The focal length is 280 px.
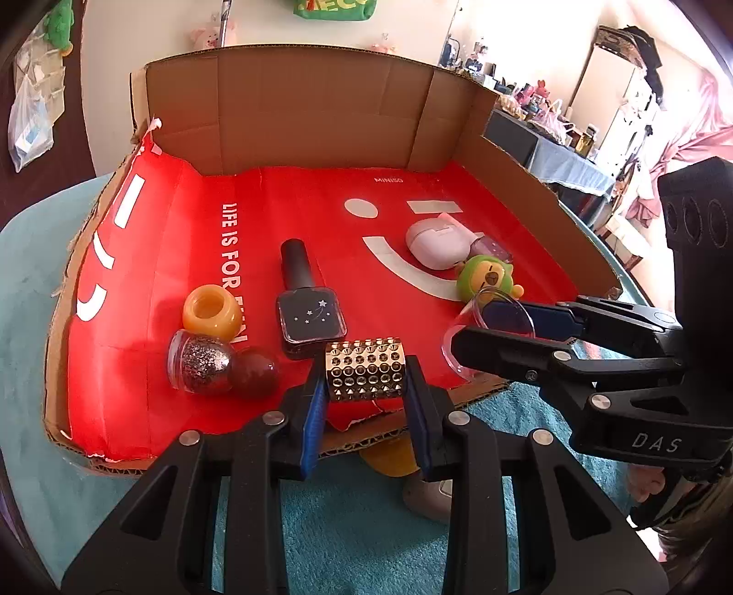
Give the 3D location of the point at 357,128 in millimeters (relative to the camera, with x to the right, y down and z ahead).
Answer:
(-7, -171, 262)

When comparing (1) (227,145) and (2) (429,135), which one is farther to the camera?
(2) (429,135)

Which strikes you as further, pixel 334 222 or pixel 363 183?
pixel 363 183

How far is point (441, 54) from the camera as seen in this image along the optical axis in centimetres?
104.4

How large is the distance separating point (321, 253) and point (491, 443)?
167 mm

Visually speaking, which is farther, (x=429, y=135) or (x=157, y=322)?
(x=429, y=135)

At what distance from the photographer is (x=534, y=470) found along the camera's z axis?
0.175 feet

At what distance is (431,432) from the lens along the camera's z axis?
73mm

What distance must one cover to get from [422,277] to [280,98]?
20.7 centimetres

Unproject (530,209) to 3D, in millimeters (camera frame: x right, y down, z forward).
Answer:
(168, -83, 241)

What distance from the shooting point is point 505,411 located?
0.508 ft

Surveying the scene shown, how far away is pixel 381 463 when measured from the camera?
0.107 metres

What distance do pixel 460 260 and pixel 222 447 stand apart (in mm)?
204

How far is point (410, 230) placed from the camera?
8.46 inches

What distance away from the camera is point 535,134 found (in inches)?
34.20

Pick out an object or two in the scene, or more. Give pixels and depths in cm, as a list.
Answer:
- gold studded cylinder (365, 370): 10.0 cm
- glitter ball (198, 364): 11.0 cm
- teal blanket (357, 530): 9.9 cm
- black nail polish bottle (305, 302): 14.8 cm
- red-lined cardboard tray (311, 110): 22.9 cm
- dark red ball (256, 372): 12.0 cm

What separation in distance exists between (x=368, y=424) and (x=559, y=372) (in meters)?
0.079

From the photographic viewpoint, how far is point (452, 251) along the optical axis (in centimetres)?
20.9
